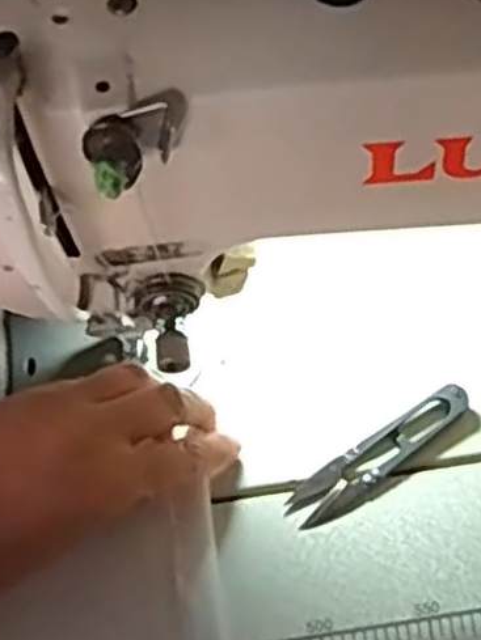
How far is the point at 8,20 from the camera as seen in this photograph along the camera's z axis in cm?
29.7

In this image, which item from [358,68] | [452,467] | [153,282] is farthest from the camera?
[452,467]

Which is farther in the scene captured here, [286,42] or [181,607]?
[181,607]

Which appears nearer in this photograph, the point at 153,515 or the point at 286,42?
the point at 286,42

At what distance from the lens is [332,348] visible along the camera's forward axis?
48.8 centimetres

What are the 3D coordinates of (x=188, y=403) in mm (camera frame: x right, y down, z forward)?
(-23, 39, 425)

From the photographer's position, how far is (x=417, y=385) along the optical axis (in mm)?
469

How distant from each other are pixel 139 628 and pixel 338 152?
9.42 inches

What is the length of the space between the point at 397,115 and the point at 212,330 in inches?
8.73

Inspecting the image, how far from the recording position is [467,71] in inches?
11.15

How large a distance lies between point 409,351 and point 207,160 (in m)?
0.211

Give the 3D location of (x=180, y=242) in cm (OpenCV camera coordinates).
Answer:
(-2.0, -2.6, 34.3)

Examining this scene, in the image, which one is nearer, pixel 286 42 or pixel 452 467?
pixel 286 42

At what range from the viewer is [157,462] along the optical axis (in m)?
0.402

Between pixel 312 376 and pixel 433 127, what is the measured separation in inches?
8.17

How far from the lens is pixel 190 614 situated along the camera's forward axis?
0.421 metres

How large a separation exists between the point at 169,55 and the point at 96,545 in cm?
23.7

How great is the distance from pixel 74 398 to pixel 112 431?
25 millimetres

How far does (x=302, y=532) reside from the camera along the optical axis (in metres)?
0.440

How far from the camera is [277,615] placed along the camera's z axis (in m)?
0.422

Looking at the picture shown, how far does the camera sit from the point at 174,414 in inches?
16.49

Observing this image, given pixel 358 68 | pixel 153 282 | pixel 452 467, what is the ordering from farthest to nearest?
1. pixel 452 467
2. pixel 153 282
3. pixel 358 68

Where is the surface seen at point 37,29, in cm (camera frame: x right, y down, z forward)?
(-5.7, -8.2, 29.5)
